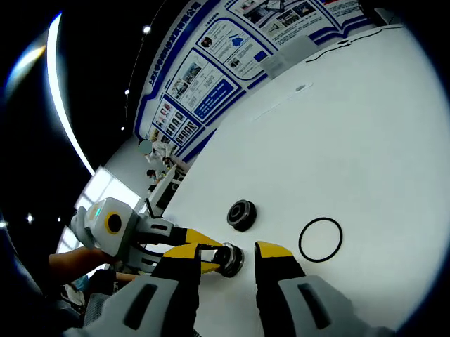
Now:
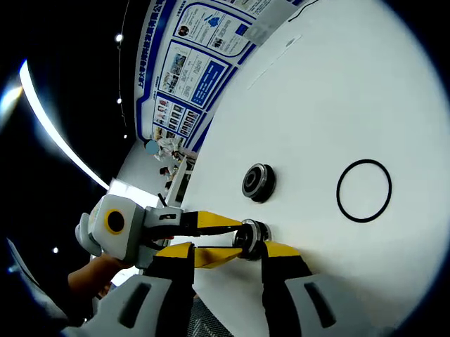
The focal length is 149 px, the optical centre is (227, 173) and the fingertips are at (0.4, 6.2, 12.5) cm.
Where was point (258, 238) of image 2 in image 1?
[234, 259]
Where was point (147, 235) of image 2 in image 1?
[136, 238]
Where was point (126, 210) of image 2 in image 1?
[124, 215]
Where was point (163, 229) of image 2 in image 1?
[153, 236]
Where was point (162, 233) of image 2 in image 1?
[151, 239]
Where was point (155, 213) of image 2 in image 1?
[147, 221]
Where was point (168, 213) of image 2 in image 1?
[160, 224]
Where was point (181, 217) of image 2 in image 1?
[172, 230]
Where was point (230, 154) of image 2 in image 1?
[221, 182]
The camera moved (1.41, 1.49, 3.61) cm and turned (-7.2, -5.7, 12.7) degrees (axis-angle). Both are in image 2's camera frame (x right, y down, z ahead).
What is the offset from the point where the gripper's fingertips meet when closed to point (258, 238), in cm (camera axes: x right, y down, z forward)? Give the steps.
In image 1: (234, 259)
Lens distortion: too large to triangulate
Depth by eye ≈ 12.3 cm
Right of the camera ≈ 2.8 cm
Down from the camera ≈ 5.8 cm
Offset = (right, down, depth) − fingertips = (2.8, 5.8, 12.3) − (0.4, 6.2, 12.5) = (2.4, -0.4, -0.2) cm
Between the fingers? maybe
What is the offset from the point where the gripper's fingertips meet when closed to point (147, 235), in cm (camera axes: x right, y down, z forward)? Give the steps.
In image 1: (136, 238)
Lens distortion: large, but it has little effect on this depth
With the camera's turn undone = (136, 238) rotated by (7.2, 5.7, -12.7) degrees = (172, 229)
Parallax in x = 172 − 147 = 25 px
Pixels from centre = 172 − 227 = -55 px
Depth = (focal length × move right − pixels from centre × move ahead) ÷ parallax = (149 × 1.41 − (-55) × 3.61) ÷ 25 = (210.09 − (-198.55)) ÷ 25 = 408.64 ÷ 25 = 16.3 cm
Right of the camera ≈ -10.6 cm
Down from the camera ≈ 8.2 cm
Offset = (right, down, depth) − fingertips = (-10.6, 8.2, 16.3) − (0.4, 6.2, 12.5) = (-11.0, 2.0, 3.8) cm
Between the fingers? no
